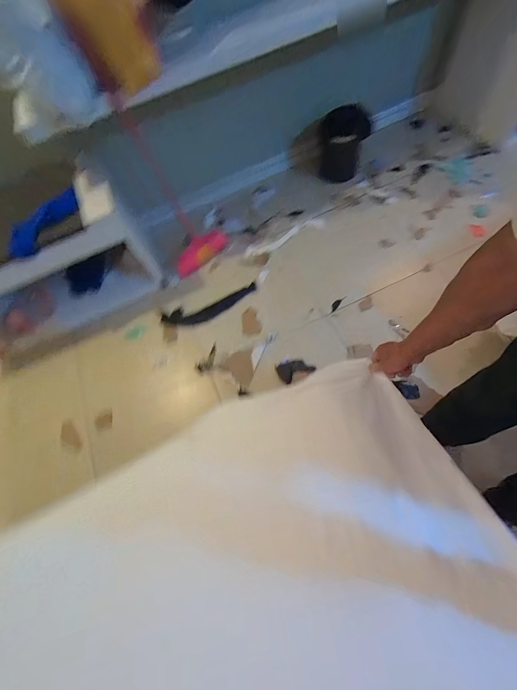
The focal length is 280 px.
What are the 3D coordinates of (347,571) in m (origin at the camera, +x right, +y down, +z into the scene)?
(0.154, 0.395, 0.496)

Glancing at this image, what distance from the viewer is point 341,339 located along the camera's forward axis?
131.4cm

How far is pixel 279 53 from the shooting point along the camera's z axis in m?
1.284

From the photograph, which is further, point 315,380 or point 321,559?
point 315,380

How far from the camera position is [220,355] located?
1327mm

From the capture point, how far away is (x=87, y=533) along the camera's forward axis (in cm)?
55.4

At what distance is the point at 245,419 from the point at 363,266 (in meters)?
1.143

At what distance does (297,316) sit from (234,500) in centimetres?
94.6

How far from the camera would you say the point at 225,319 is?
143.2 centimetres

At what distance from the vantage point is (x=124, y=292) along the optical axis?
1.555 m

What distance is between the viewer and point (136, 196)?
1.474 metres

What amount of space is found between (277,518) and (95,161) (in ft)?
5.115

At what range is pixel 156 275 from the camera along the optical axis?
1.549 m

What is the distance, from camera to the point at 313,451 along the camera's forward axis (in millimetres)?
644

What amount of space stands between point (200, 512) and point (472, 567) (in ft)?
1.659

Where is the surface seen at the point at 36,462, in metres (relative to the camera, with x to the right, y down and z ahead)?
(-1.015, 0.536, 1.301)

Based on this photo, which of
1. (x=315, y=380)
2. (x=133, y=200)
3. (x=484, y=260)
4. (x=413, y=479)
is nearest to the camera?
(x=484, y=260)

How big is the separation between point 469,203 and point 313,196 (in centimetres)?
87.7

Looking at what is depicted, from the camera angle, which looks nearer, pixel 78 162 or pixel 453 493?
pixel 453 493

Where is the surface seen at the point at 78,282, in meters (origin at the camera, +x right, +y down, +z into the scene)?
(-0.898, -0.313, 1.423)

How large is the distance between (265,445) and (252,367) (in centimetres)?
62.2

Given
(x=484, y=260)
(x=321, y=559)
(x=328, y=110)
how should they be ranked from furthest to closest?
(x=328, y=110) > (x=321, y=559) > (x=484, y=260)

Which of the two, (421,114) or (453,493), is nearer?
(453,493)
